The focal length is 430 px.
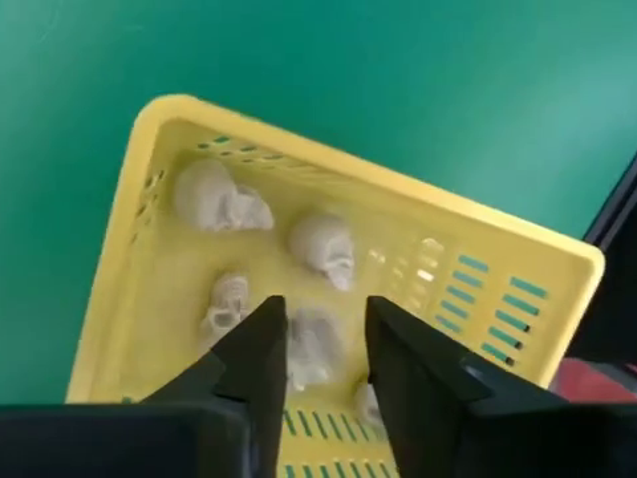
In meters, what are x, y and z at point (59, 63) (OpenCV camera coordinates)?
(-0.065, -0.044, 0.102)

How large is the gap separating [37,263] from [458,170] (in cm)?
15.5

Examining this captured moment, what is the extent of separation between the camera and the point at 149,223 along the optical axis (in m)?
0.124

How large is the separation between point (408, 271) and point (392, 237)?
0.015 m

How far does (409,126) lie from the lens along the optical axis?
0.162 metres

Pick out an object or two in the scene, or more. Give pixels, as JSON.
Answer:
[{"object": "skull", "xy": [315, 348]}, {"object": "yellow tray", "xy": [145, 158]}]

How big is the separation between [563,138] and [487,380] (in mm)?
180

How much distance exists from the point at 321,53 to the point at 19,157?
3.63 inches

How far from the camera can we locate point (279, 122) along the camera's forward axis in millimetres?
138

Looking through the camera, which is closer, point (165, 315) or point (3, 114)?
point (3, 114)

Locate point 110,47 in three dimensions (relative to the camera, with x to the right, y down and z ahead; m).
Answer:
(-0.054, -0.050, 0.107)

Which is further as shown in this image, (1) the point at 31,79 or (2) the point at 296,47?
(2) the point at 296,47

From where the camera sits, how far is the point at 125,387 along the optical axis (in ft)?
0.451

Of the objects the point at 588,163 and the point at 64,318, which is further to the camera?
the point at 588,163

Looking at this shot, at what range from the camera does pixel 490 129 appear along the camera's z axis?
0.599 ft

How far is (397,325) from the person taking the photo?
0.087m

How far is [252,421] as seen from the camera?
0.060 metres

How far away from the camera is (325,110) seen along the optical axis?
0.143m
